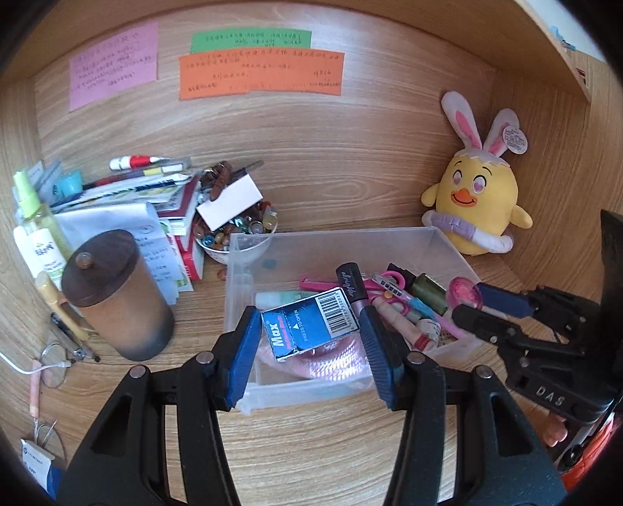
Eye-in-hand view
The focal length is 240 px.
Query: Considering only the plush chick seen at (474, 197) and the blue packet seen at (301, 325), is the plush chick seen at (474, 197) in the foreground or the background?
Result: the background
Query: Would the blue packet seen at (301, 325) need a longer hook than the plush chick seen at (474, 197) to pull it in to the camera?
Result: no
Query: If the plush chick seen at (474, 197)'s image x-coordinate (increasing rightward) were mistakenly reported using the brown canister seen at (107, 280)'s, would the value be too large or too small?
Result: too small
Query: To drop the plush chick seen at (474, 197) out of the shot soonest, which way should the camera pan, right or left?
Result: left
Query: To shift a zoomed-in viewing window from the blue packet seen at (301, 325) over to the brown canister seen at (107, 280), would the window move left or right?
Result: left
